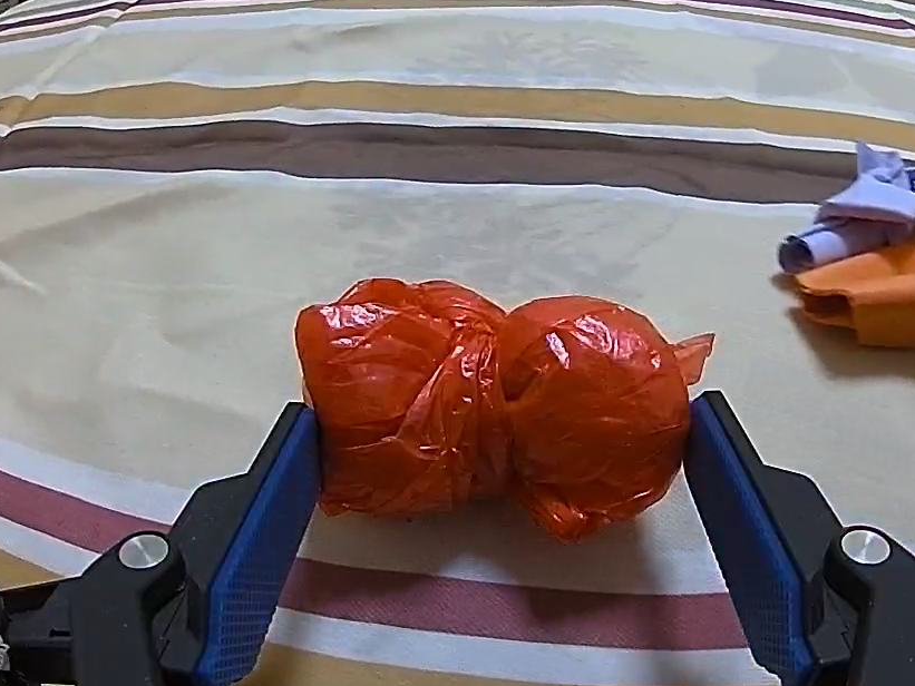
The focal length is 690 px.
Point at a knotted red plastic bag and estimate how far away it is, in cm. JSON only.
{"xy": [434, 391], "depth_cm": 11.4}
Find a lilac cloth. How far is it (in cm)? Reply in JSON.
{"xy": [892, 201], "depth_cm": 17.4}
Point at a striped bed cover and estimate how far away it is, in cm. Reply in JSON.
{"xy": [19, 321], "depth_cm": 16.9}
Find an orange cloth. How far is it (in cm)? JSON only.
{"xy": [897, 295], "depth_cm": 14.9}
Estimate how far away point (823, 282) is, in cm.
16.3
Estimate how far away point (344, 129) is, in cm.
23.4
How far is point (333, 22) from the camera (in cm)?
29.8
